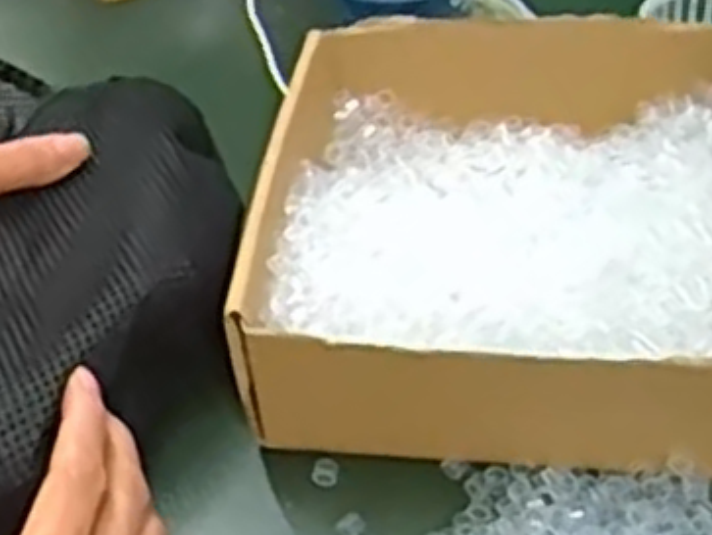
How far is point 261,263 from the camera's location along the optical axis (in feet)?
1.601

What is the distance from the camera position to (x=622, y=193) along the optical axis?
1.639ft

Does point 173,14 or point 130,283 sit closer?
point 130,283

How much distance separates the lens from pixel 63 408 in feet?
1.360

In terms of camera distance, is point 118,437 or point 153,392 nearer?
point 118,437

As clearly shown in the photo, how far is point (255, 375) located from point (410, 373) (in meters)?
0.058

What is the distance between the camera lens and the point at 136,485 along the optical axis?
1.393 feet

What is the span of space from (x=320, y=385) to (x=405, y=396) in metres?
0.031

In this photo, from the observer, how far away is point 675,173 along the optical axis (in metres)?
0.513

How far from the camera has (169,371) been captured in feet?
1.602

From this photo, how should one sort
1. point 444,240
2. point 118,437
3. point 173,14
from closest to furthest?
point 118,437, point 444,240, point 173,14

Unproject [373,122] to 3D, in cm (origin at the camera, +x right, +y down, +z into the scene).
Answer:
(0.8, -6.8, 60.2)

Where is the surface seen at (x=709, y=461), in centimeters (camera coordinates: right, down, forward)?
(12.5, 6.9, 45.5)

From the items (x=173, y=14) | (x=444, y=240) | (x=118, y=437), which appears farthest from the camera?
(x=173, y=14)

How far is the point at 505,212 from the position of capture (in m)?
0.481

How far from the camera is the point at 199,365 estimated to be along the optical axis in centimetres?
49.3

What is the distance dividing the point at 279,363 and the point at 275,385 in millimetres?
12

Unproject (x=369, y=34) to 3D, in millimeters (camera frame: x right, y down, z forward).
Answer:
(6, -105, 583)

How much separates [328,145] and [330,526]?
198mm

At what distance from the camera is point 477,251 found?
0.470 m

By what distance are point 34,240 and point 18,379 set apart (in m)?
0.074

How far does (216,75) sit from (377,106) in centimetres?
23.3

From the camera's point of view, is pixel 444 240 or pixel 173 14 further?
pixel 173 14
